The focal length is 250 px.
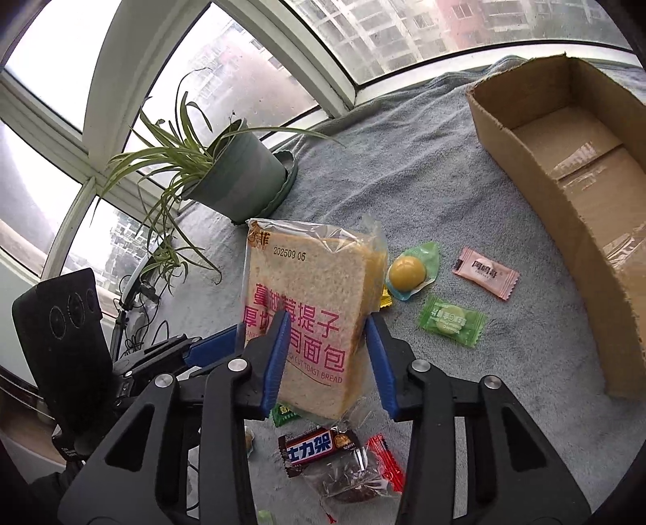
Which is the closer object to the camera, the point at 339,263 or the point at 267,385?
the point at 267,385

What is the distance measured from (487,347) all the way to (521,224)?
92 millimetres

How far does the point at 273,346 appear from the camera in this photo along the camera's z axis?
0.300ft

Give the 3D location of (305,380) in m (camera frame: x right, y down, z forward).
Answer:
(-0.010, 0.068, 0.123)

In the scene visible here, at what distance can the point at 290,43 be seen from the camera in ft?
0.794

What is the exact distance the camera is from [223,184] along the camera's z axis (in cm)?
29.3

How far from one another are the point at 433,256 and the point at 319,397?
0.415 ft

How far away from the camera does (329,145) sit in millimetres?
339

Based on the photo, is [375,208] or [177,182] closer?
[375,208]

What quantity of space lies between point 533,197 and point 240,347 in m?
0.228

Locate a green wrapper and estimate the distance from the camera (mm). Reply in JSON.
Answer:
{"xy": [410, 273], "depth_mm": 170}

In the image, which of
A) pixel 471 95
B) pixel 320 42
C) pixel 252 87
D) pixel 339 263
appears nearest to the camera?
pixel 339 263

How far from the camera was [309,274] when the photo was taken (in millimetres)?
122

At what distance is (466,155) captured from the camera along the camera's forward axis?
7.62 inches

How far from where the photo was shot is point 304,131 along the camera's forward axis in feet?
0.899

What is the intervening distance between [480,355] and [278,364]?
0.124 m

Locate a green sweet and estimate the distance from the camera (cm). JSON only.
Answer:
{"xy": [452, 321], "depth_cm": 14.4}

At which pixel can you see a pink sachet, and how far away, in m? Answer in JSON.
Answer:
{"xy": [485, 273], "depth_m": 0.143}

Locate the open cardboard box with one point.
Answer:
(537,170)

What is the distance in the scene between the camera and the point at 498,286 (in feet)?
0.443

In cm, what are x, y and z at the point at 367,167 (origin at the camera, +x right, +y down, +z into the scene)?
(4.9, -10.0, 26.8)
